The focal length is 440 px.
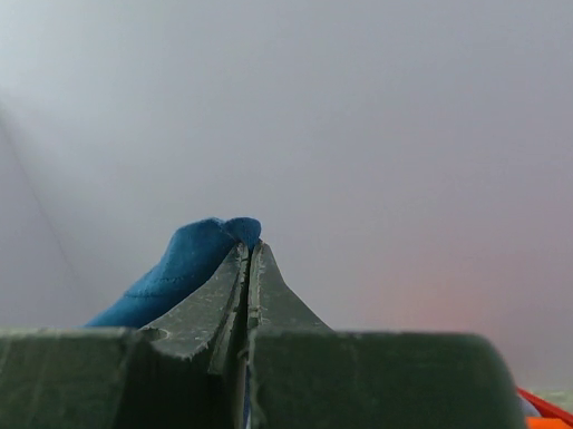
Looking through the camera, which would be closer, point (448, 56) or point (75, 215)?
point (448, 56)

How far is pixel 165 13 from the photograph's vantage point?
0.772 metres

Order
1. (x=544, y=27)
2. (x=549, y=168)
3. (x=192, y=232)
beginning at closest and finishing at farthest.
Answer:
1. (x=192, y=232)
2. (x=544, y=27)
3. (x=549, y=168)

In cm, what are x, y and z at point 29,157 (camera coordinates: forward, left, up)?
(101.3, 61.5, 13.6)

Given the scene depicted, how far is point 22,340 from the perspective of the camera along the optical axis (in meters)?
0.033

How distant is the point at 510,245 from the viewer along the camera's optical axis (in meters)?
0.773

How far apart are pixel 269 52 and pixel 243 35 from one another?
0.055 meters

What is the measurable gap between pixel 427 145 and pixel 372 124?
97 millimetres

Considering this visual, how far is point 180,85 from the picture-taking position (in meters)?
0.825

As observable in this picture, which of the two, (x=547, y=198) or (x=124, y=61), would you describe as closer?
(x=547, y=198)

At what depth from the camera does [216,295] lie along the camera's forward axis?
96 millimetres

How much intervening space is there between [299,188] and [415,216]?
21.8 centimetres

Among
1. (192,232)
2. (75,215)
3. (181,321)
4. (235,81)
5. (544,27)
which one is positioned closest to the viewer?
(181,321)

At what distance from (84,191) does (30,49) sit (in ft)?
1.066

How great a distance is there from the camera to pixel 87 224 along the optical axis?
104.4 centimetres

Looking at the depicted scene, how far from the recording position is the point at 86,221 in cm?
104.2

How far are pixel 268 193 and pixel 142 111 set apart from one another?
307 mm

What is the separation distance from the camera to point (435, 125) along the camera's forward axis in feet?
2.379

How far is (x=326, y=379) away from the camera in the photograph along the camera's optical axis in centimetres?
3.2

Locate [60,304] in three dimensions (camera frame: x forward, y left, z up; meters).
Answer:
(1.085, 0.570, -0.228)

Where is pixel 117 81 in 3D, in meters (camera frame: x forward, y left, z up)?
(0.862, 0.342, 0.268)

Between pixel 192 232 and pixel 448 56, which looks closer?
pixel 192 232

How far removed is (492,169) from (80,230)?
0.915 m
